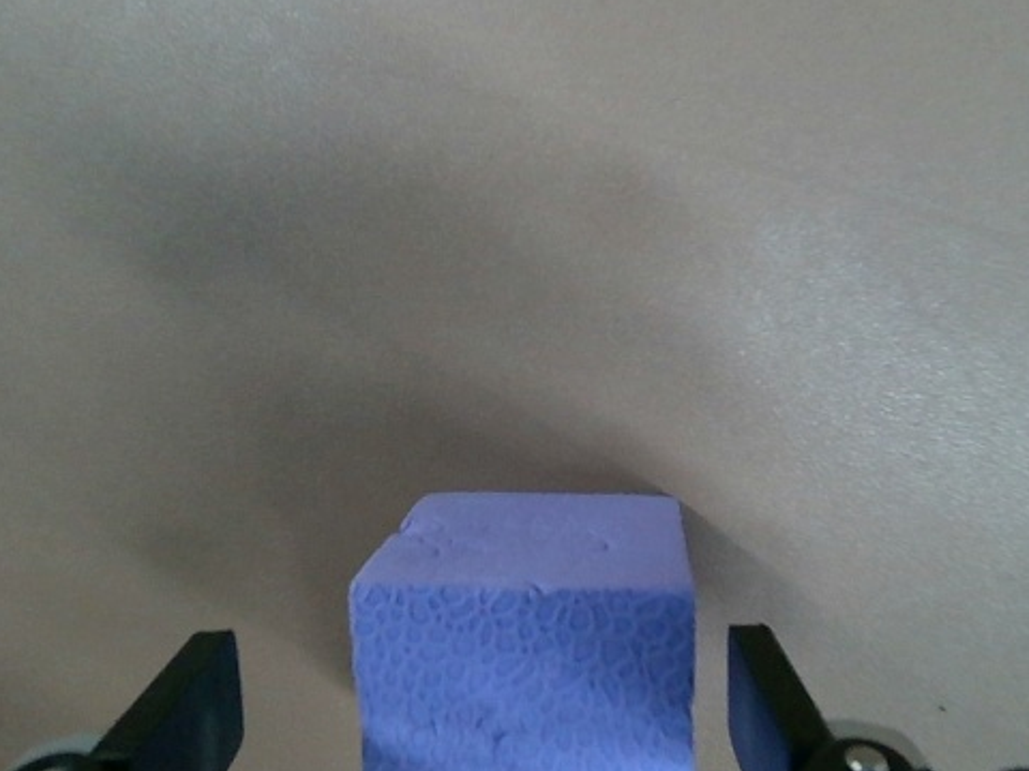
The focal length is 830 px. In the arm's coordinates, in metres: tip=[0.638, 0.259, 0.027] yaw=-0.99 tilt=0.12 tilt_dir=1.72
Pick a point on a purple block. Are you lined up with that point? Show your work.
Purple block: at (519, 679)
Spot straight below the gripper: (486, 639)
Error right in the picture ≈ 0.010 m
Error up in the picture ≈ 0.006 m, ignoring height (the point only appears below the landing spot because of the viewpoint)
Picture right, in the arm's axes = (cos(yaw), sin(yaw)) = (cos(-0.99), sin(-0.99)) = (0.549, -0.836)
Picture up, in the arm's axes = (-sin(yaw), cos(yaw)) = (0.836, 0.549)
Move = error right × picture right + error up × picture up = 0.010 × (0.549, -0.836) + 0.006 × (0.836, 0.549) = (0.011, -0.005) m
New position = tip + move = (0.638, 0.259) + (0.011, -0.005) = (0.649, 0.254) m
Length of the move = √(0.011² + (-0.005)²) = 0.012 m
Lined up (within 0.02 m)? 0.012 < 0.02, so yes
